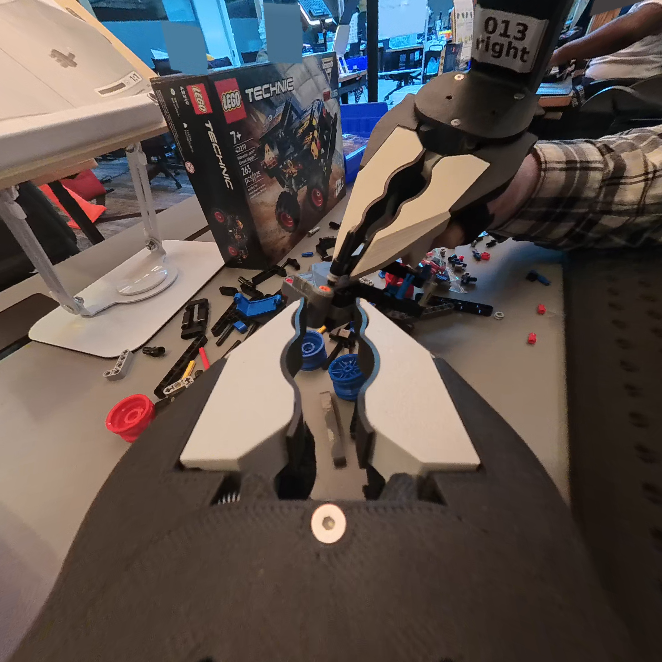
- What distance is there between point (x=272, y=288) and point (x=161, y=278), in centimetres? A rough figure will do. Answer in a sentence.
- My estimate is 15 cm.
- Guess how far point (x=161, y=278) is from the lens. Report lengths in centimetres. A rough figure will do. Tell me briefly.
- 36 cm from the camera.
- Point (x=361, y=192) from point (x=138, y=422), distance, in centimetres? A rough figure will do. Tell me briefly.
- Looks like 22 cm.
